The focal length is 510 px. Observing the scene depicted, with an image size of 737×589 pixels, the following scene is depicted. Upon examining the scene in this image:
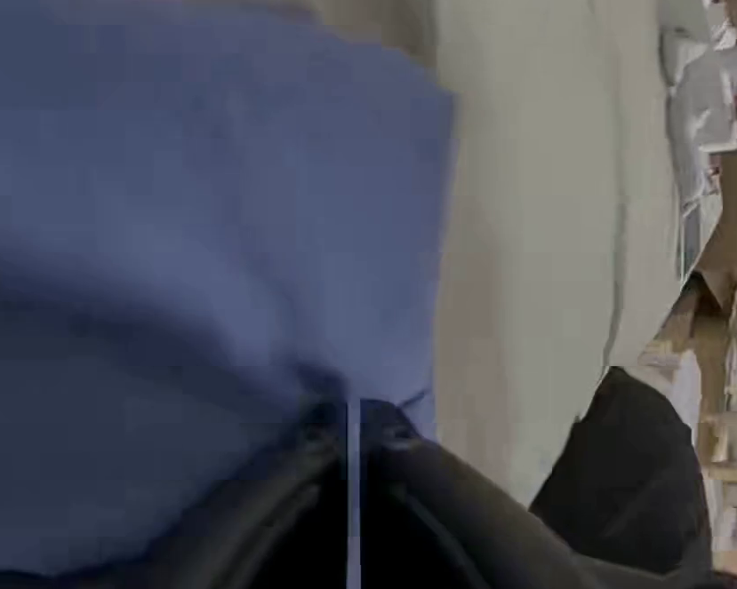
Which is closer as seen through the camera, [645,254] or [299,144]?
[299,144]

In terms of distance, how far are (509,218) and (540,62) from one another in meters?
0.093

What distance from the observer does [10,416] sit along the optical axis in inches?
3.09

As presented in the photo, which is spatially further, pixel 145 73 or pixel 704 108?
pixel 704 108

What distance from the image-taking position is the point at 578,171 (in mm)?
270

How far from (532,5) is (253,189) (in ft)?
0.685

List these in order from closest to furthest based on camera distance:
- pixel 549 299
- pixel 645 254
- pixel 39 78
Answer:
pixel 39 78
pixel 549 299
pixel 645 254

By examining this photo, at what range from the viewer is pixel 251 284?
10.9 cm

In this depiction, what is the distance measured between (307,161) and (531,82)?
159 mm

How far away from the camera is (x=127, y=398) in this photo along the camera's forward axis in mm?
93

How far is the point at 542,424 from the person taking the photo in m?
0.258

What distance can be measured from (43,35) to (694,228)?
0.688m

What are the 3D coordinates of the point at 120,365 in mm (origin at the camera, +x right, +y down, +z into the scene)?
(-48, 16, 92)

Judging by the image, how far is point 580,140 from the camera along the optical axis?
0.897ft

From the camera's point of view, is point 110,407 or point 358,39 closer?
point 110,407

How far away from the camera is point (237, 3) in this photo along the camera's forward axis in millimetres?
109

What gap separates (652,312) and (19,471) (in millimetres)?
465

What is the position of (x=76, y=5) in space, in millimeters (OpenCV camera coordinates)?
(-57, -54, 76)

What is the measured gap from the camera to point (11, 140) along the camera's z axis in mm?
71

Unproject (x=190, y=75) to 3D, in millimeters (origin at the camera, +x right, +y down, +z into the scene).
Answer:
(-37, -45, 93)

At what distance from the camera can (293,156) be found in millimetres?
114

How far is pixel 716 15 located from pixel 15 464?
83.9 centimetres

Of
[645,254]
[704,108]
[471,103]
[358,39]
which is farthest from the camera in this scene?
[704,108]
